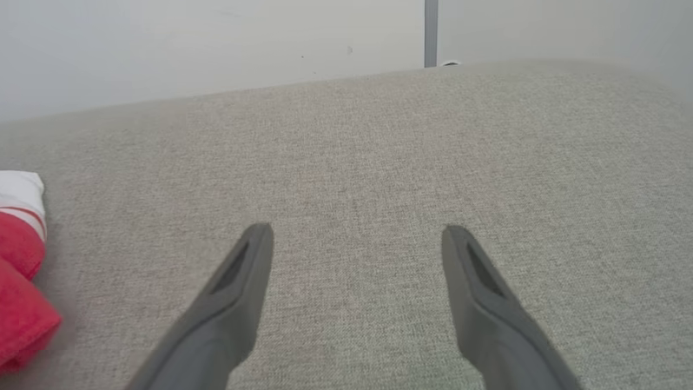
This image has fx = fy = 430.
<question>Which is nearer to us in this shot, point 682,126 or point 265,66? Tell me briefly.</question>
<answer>Should be point 682,126.</answer>
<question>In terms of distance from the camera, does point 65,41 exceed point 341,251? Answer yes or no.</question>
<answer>Yes.</answer>
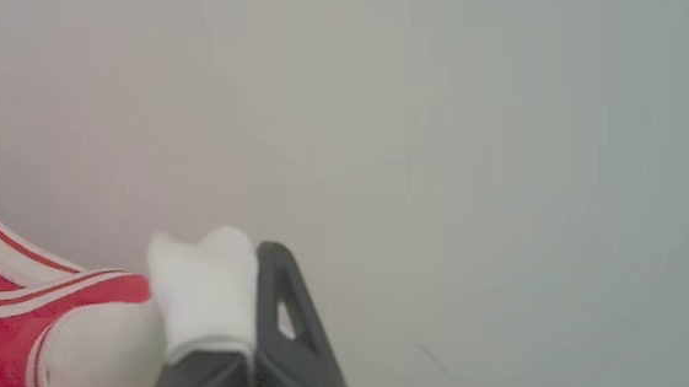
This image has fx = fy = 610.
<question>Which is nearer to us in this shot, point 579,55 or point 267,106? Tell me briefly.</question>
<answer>Should be point 579,55.</answer>
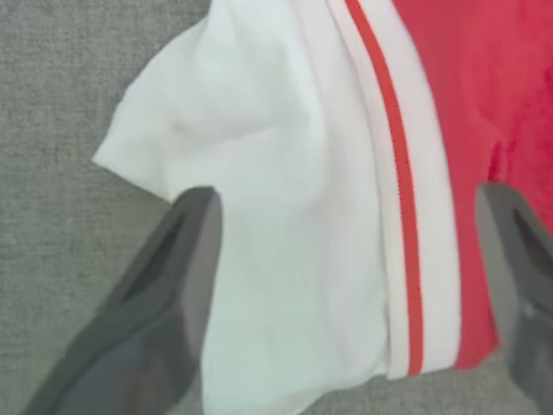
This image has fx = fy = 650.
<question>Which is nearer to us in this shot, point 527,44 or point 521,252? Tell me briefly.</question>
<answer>Should be point 521,252.</answer>
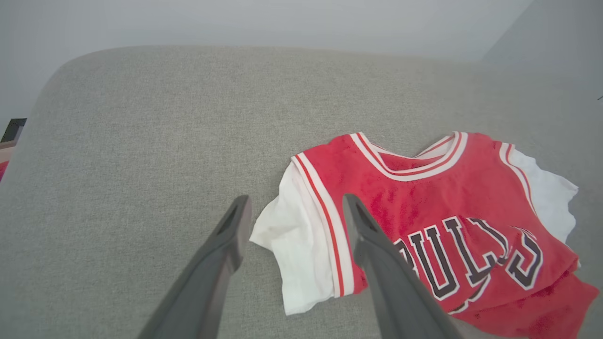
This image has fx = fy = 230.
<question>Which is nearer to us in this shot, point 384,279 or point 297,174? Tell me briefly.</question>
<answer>Should be point 384,279.</answer>
